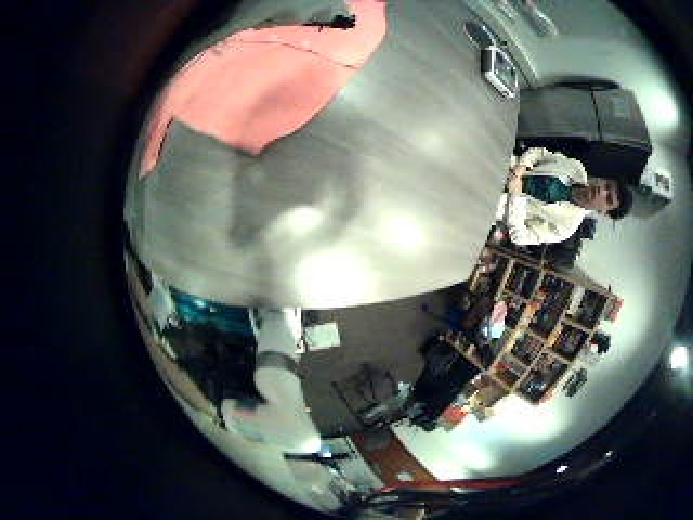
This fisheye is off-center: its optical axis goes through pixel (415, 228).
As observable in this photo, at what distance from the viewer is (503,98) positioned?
45.1cm

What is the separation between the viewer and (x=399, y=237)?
34.6 cm

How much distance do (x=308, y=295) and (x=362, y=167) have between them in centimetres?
26.0

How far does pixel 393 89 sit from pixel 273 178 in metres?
0.269

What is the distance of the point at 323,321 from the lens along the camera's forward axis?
1.055 meters

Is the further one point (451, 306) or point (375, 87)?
point (451, 306)

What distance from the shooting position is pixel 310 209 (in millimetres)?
237

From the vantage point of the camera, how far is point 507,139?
1.657ft

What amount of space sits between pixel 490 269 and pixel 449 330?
1.074m

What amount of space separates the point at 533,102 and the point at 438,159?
1.984 metres

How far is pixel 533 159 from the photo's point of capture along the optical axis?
820mm

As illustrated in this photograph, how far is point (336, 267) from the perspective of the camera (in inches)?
11.17

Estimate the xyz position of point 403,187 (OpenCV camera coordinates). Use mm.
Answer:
(-24, -85, 324)

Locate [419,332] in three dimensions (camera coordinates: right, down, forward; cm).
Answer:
(3.7, 120.9, 170.2)

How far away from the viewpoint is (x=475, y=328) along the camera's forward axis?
121.2 cm

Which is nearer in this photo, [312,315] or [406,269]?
[406,269]

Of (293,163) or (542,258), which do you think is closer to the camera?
(293,163)

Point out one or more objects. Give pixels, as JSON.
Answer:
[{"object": "clothing", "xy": [260, 87]}]
